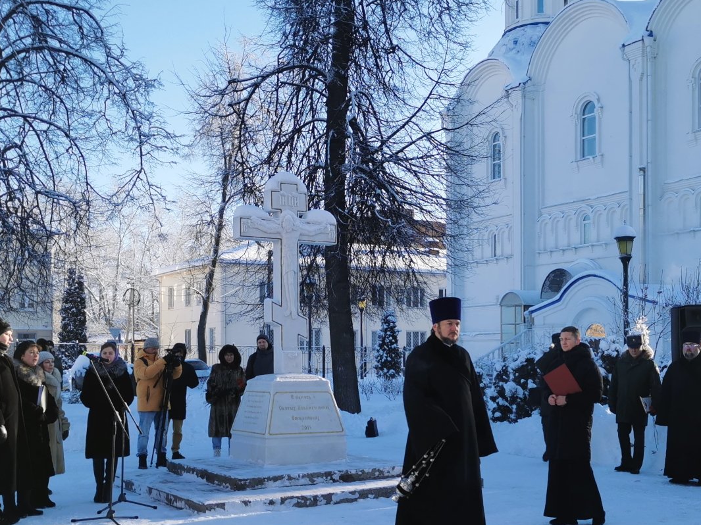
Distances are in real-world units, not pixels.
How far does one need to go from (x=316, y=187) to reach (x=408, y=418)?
10.9m

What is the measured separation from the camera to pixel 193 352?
58933mm

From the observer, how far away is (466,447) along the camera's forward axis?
6.07 metres

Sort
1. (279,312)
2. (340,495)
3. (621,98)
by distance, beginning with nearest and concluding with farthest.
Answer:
(340,495), (279,312), (621,98)

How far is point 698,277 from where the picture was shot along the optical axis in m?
25.1

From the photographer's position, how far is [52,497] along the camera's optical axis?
9793mm

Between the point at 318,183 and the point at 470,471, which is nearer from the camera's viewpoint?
the point at 470,471

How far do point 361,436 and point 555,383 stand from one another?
8.18 m

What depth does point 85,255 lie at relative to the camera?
878 inches

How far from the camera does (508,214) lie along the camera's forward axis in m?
34.9

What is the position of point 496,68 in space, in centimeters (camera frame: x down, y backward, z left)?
(-751, -3635, -573)

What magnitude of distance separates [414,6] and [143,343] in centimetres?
850

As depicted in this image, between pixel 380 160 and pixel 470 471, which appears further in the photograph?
pixel 380 160

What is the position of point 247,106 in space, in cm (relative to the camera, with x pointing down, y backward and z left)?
(-278, -1716, 183)

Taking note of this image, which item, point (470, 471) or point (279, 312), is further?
point (279, 312)

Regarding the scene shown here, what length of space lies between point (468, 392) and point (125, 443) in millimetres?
4661

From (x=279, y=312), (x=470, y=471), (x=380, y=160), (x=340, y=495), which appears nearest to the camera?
(x=470, y=471)

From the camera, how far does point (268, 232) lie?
423 inches

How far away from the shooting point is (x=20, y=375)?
28.2ft

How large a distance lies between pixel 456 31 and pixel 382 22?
4.36 feet

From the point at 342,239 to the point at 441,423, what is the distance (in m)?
10.5

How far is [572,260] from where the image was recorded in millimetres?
32057

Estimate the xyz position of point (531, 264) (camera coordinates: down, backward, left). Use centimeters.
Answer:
(9, -3392, -672)
